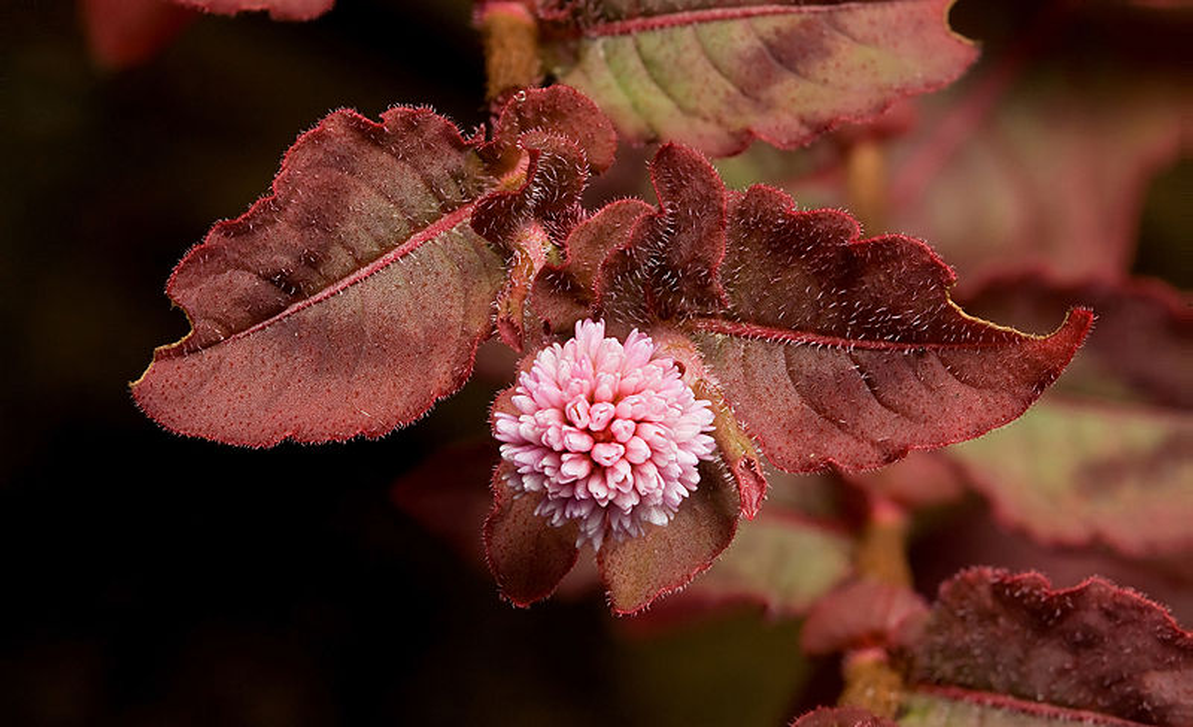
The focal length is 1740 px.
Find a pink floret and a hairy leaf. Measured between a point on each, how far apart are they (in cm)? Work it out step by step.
Pink floret: pixel (604, 435), depth ≈ 6.5 cm
Hairy leaf: pixel (348, 281), depth ≈ 6.7 cm
Gap in the image plane ≈ 1.2 cm
Depth gap = 6.7 − 6.5 = 0.2 cm
Straight-line distance = √(gap in the image plane² + depth gap²) = √(1.2² + 0.2²) = 1.2 cm
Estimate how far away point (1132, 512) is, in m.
0.096
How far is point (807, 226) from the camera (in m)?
0.067
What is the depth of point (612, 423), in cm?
6.5
